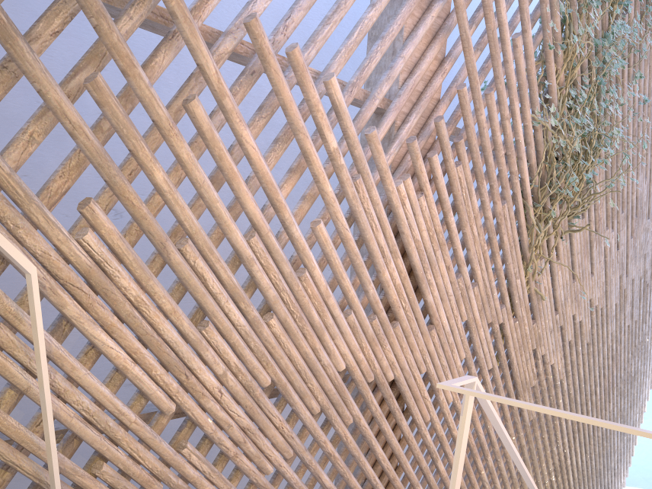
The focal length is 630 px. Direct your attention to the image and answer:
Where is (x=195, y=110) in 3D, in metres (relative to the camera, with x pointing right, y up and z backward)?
(-0.25, 0.24, -1.43)

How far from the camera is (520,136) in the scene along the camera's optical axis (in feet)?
8.82

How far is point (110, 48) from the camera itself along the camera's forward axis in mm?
1296

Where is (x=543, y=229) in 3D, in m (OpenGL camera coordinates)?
(0.91, 0.06, -2.87)

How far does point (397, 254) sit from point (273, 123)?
1.86 m

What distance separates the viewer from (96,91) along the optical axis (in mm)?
1260

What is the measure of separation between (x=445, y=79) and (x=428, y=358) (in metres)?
2.89

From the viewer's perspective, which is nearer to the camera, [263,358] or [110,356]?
[110,356]

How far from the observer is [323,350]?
1.79 metres

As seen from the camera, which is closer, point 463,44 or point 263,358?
point 263,358

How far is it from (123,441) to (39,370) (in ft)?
0.81

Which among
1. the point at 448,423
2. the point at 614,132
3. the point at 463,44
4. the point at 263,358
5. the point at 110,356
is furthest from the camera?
the point at 614,132

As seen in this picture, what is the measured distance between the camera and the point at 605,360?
433cm

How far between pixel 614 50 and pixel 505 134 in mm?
785

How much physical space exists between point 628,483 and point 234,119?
6.24 metres

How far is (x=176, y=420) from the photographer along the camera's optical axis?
3.30 meters

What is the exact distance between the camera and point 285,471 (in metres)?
1.68

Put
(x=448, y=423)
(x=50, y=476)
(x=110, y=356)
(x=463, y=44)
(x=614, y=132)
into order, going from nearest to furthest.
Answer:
(x=50, y=476) < (x=110, y=356) < (x=463, y=44) < (x=448, y=423) < (x=614, y=132)

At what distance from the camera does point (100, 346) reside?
124 cm

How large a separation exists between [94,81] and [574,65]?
2.29 m

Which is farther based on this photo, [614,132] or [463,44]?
[614,132]

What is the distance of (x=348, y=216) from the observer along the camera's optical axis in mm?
1961

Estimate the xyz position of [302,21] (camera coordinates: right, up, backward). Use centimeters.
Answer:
(-11, 102, -388)
